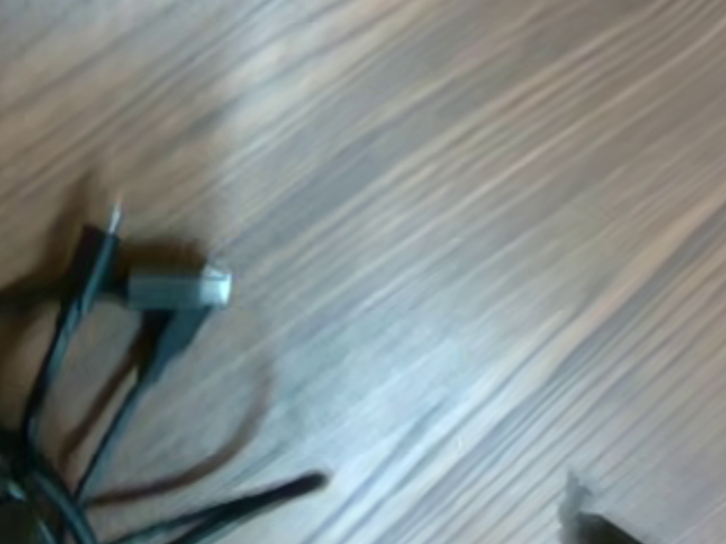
Seen from the camera, the spot at (720, 118) lies further off than the spot at (156, 144) by about 5 centimeters.
From the viewpoint of this photo, the spot at (655, 21) is 24 centimeters away.
The spot at (158, 216) and the spot at (437, 311) differ in depth, and the closer of them is the spot at (158, 216).
The distance from the spot at (720, 118) to the spot at (158, 216) is 19 centimeters.
